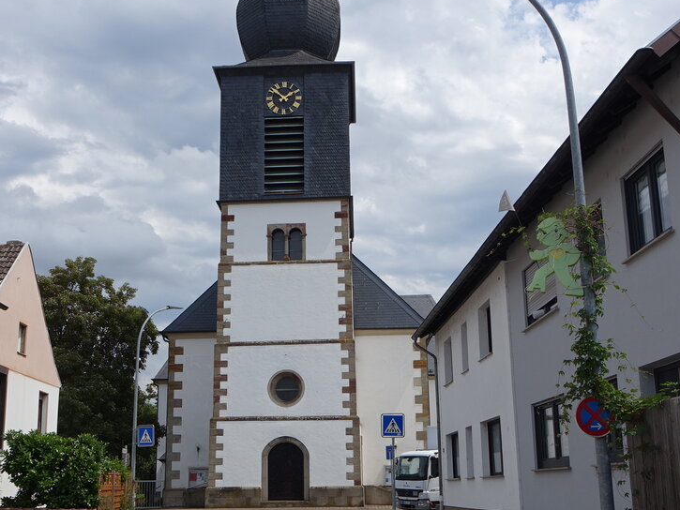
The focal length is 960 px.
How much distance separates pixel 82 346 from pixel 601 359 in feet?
151

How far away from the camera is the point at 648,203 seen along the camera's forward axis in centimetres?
1157

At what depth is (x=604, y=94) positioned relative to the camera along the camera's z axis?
1108 cm

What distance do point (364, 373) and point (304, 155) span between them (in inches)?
386

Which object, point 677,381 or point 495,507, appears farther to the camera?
point 495,507

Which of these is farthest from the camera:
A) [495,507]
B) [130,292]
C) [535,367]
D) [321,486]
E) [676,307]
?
[130,292]

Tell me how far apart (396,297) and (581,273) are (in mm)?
35429

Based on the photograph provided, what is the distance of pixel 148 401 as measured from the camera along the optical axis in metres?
64.5

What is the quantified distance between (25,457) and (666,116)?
14.0 metres

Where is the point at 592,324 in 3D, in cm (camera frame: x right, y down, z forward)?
(229, 64, 878)

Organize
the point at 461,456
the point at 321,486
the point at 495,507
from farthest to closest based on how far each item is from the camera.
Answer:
1. the point at 321,486
2. the point at 461,456
3. the point at 495,507

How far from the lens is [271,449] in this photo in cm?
3784

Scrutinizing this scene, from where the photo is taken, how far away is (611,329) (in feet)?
41.2

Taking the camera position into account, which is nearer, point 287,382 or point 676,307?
point 676,307

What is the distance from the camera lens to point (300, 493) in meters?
37.8

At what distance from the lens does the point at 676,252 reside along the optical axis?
34.5 feet

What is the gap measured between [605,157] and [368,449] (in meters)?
29.1

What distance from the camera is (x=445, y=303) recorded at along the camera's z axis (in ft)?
76.6

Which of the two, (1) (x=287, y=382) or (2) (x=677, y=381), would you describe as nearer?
(2) (x=677, y=381)

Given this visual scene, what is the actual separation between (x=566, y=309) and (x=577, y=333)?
5.67 m

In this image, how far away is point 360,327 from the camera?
42.4 meters

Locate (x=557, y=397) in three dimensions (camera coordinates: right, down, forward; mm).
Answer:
(3307, 2178, 14648)

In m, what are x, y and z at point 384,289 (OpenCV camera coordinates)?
(2.05, 1.61, 44.94)
